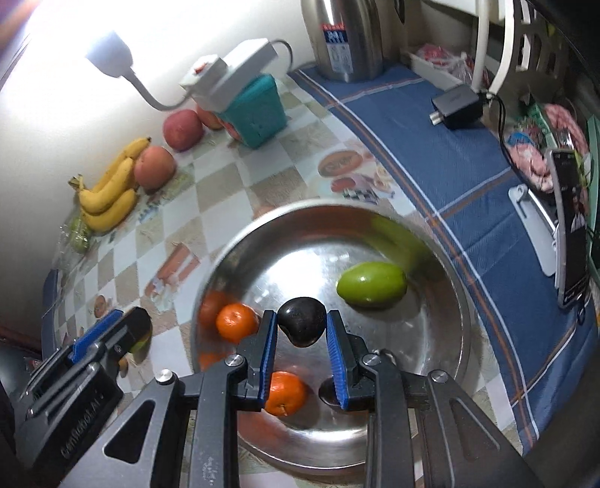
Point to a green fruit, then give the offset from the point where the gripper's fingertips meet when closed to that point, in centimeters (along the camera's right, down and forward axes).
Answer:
(371,284), offset (5.4, -1.7, 3.7)

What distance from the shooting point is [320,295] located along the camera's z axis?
20.6 cm

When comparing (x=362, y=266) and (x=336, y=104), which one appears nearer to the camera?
(x=362, y=266)

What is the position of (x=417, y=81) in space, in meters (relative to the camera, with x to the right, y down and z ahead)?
(0.210, -0.313, 0.277)

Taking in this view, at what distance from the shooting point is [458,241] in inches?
7.32

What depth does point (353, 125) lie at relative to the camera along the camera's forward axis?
0.264 metres

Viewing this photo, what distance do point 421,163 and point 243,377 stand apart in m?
0.268

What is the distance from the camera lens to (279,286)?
21.8 cm

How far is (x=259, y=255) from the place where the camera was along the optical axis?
220 millimetres

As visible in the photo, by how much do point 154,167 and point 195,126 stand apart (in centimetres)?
10.1

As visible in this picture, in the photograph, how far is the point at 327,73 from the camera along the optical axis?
1.031ft

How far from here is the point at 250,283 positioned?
0.222 m

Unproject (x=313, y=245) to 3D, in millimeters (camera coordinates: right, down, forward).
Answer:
(14, -12, 219)

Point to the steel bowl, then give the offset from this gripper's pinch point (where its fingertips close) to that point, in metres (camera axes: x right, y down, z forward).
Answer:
(263, 229), offset (-0.034, -0.063, 0.081)

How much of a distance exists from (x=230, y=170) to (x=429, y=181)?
251mm

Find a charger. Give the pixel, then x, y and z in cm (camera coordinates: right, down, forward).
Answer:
(456, 106), at (20.2, -19.4, 19.4)

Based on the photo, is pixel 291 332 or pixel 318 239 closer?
pixel 291 332

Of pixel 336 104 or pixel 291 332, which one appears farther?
pixel 336 104

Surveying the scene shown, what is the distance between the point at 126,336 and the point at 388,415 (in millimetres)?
135

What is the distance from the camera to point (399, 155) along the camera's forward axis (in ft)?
0.763
